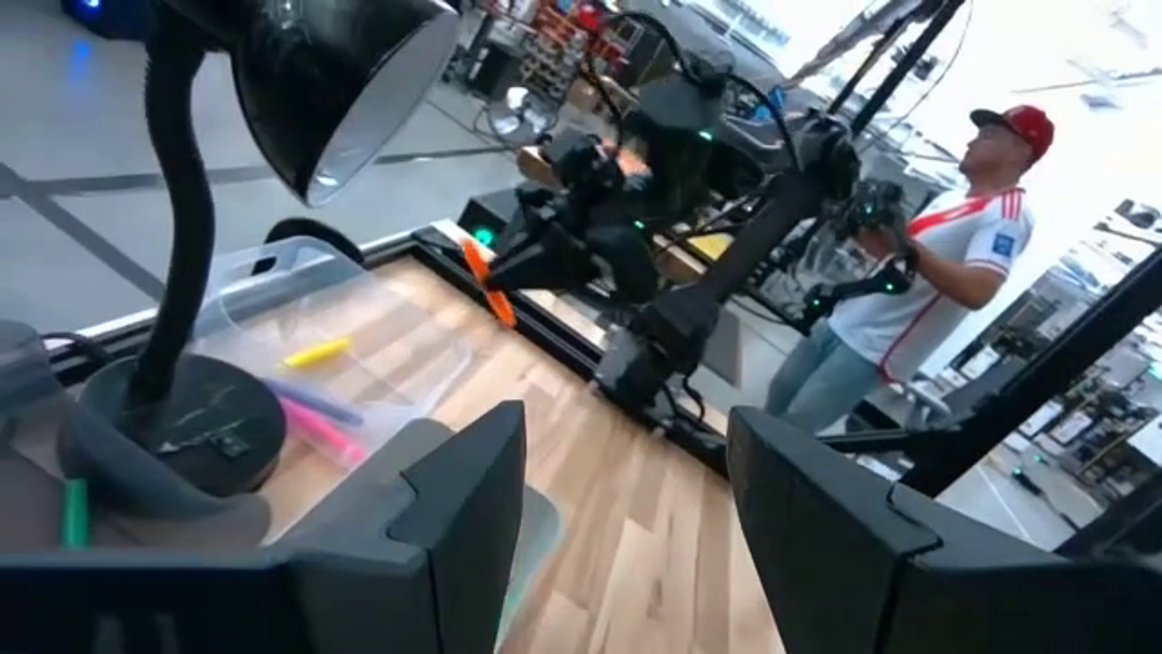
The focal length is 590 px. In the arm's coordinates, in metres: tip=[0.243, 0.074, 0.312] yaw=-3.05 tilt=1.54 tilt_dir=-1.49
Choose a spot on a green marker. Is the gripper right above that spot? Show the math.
Green marker: pixel (75, 518)
Going straight down, the gripper lands: below the image
Offset right in the image: about -0.171 m
Offset up in the image: about 0.160 m
Image right, in the arm's axes = (cos(yaw), sin(yaw)) = (cos(-3.05), sin(-3.05)) = (-0.996, -0.091)
Image up, in the arm's axes = (-sin(yaw), cos(yaw)) = (0.091, -0.996)
Move = offset right * image right + offset up * image up = -0.171 * (-0.996, -0.091) + 0.160 * (0.091, -0.996) = (0.185, -0.144) m
Target = tip + move = (0.243, 0.074) + (0.185, -0.144) = (0.428, -0.070) m
Length of the move = sqrt(0.185^2 + (-0.144)^2) = 0.234 m
Lined up (within 0.02 m)? 0.234 >= 0.02, so no
